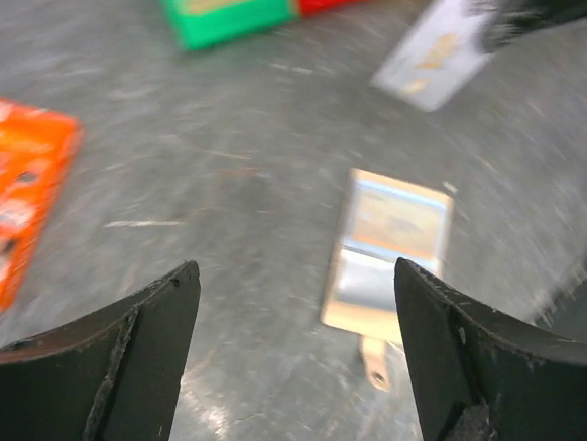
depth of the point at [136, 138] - 39 centimetres
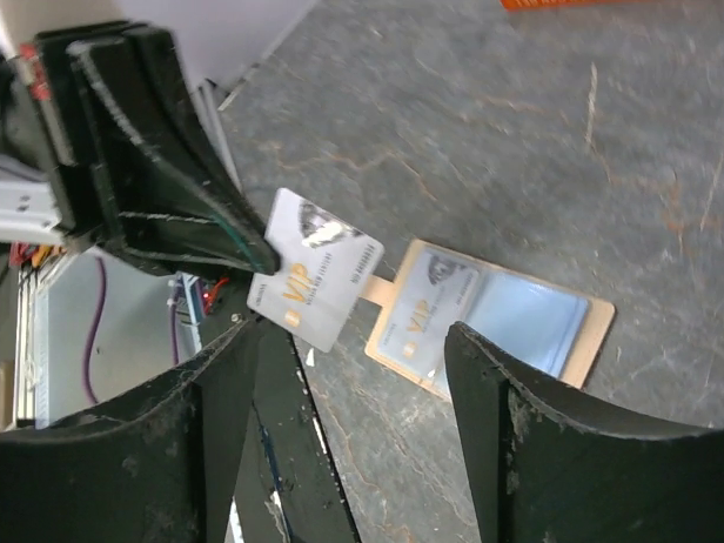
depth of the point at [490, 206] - 36 centimetres
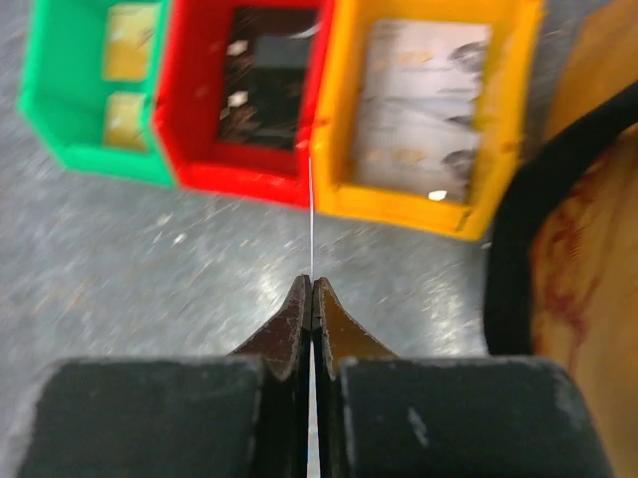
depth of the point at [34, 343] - 40 centimetres
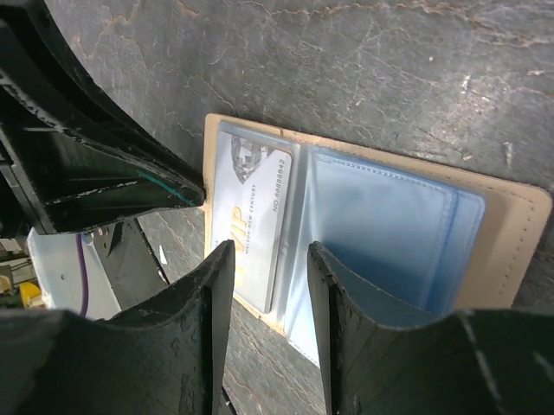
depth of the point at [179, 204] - 20 centimetres
